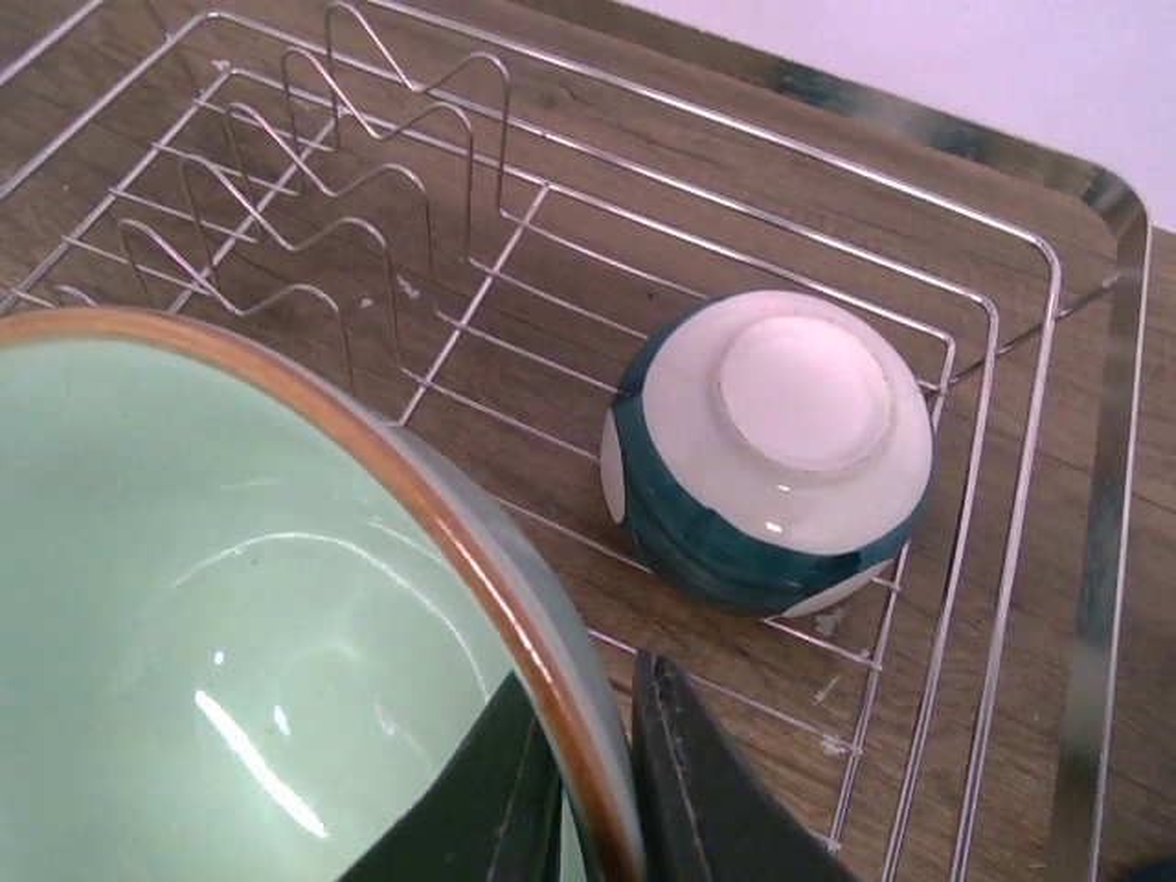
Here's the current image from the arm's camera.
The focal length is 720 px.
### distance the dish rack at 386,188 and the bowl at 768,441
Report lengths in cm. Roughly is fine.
25 centimeters.

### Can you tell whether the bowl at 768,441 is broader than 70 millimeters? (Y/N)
Y.

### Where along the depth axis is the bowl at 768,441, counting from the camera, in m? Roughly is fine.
0.21 meters.

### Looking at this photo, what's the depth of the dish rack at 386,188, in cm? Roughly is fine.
36 centimeters.

